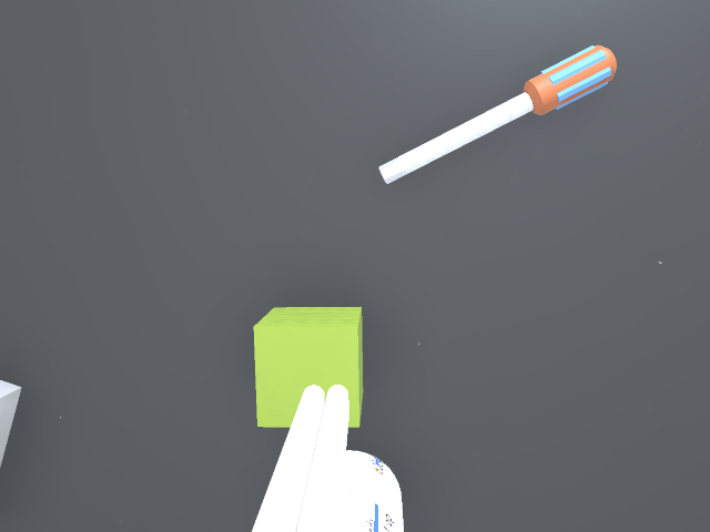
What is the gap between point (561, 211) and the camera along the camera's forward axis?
0.263 meters

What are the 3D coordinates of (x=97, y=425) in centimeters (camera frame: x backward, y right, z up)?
(-28.7, -13.7, -8.5)

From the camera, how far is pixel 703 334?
26.6 centimetres

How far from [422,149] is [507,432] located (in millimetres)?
150

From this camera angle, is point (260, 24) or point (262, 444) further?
point (262, 444)

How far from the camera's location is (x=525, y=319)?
26.9cm

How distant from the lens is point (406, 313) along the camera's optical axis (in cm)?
27.2

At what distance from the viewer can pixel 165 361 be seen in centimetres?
28.1

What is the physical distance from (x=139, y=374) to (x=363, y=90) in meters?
0.185

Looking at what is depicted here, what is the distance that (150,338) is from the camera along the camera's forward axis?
280 mm

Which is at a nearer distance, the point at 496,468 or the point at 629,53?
the point at 629,53

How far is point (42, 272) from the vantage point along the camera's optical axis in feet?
0.915

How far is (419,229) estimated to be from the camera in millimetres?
267

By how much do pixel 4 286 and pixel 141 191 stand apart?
0.089 m

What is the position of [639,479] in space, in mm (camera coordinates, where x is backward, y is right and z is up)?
(-275, 145, -109)

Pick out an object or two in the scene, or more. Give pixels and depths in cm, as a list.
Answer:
- block (306, 359): 23.1 cm
- screwdriver (533, 99): 24.3 cm

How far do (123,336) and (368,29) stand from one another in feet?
0.649
